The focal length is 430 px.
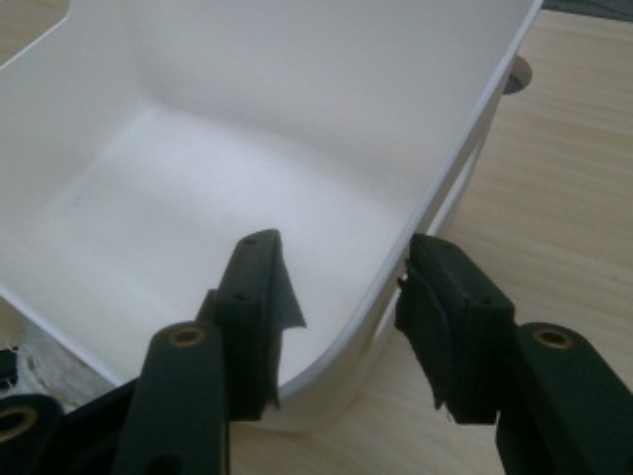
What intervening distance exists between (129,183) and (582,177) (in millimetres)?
296

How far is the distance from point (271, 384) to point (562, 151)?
281mm

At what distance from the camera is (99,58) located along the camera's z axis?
28.1 centimetres

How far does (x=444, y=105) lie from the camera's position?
0.773 feet

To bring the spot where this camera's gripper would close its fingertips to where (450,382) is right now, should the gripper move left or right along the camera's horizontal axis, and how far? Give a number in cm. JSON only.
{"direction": "right", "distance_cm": 1.8}

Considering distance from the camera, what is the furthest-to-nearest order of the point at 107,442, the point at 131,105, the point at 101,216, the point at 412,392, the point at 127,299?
the point at 131,105 → the point at 101,216 → the point at 127,299 → the point at 412,392 → the point at 107,442

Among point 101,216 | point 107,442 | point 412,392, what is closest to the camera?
point 107,442

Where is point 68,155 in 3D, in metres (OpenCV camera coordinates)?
(-0.168, -0.056, 0.285)

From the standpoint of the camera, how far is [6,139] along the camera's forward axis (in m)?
0.253

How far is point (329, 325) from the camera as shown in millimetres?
237

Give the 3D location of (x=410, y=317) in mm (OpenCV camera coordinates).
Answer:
(21, 18, 95)

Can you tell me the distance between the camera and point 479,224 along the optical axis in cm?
26.3

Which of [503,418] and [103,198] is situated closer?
[503,418]

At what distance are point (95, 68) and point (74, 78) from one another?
1.7cm

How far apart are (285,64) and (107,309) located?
0.594 ft

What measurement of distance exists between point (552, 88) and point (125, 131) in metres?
0.310

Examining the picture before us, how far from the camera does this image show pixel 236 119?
0.304m

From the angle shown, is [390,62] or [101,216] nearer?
[390,62]

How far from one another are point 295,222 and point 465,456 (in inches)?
6.06

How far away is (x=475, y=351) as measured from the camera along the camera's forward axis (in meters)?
0.074

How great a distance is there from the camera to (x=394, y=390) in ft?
0.722

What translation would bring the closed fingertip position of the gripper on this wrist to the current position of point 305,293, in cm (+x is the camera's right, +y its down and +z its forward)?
(-1.2, 2.6, 13.3)

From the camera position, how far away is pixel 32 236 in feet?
0.872

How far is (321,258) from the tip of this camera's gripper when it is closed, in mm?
143

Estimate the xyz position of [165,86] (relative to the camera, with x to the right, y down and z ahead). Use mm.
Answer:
(-111, -111, 310)

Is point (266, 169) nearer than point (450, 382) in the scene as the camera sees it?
No

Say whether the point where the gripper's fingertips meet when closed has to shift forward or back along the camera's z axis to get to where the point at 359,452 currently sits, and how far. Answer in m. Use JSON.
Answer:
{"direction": "forward", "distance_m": 0.095}
